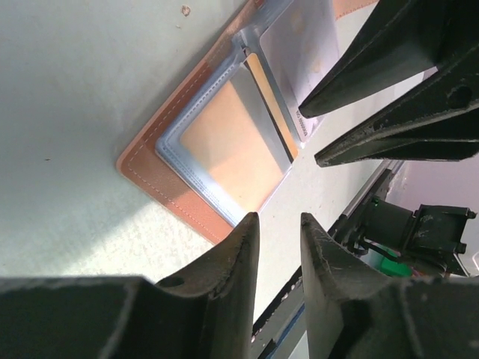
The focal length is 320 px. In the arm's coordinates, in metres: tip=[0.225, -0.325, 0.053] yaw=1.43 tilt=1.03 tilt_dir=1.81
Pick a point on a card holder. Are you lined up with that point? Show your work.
Card holder: pixel (147, 160)
Where the gripper would land if it went straight down: (217, 194)
Offset right in the picture ≈ -0.030 m
Offset up in the picture ≈ 0.031 m
Picture right, in the arm's axes = (cos(yaw), sin(yaw)) = (cos(1.43), sin(1.43)) = (0.140, 0.990)
Picture up, in the arm's axes = (-sin(yaw), cos(yaw)) = (-0.990, 0.140)
Move = offset right · picture right + offset up · picture up = -0.030 · (0.140, 0.990) + 0.031 · (-0.990, 0.140) = (-0.035, -0.025) m
Target = tip + move = (0.225, -0.325) + (-0.035, -0.025) = (0.190, -0.350) m
Distance to move = √((-0.035)² + (-0.025)²) = 0.043 m
Lined up (within 0.02 m)? 0.043 ≥ 0.02, so no
